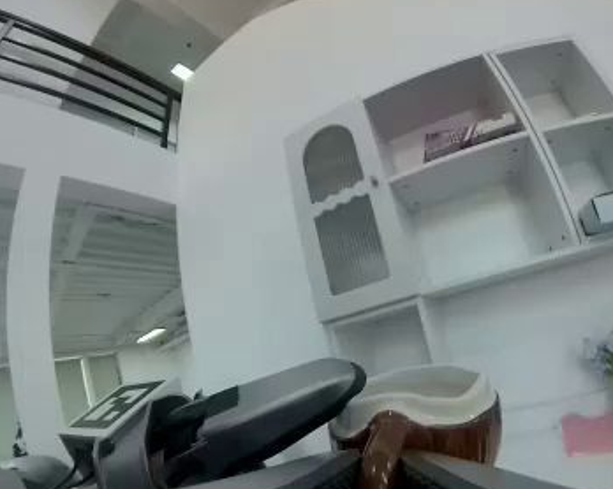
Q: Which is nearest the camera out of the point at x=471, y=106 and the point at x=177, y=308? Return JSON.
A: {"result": "point at x=471, y=106"}
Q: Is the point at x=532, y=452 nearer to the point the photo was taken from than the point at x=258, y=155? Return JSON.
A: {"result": true}
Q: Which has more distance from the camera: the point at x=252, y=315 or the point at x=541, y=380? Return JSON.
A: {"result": "point at x=252, y=315"}
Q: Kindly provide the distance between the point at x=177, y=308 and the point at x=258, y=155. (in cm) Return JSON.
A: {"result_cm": 384}
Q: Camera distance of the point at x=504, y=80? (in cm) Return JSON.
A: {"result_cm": 59}
